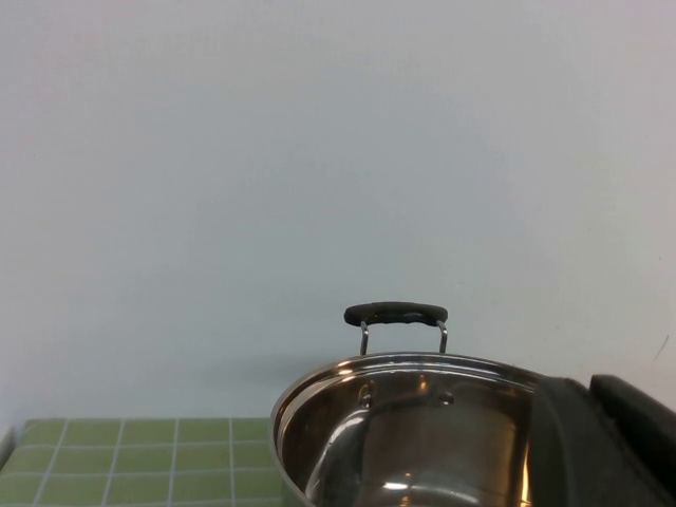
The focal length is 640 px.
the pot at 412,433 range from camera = 47.1 centimeters.
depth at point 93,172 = 51.8 centimeters.
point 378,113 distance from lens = 52.8 centimeters.
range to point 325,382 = 42.5 centimeters.
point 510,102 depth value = 54.0 centimeters.
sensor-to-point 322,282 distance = 57.2 centimeters.
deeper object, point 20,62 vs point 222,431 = Point 222,431.
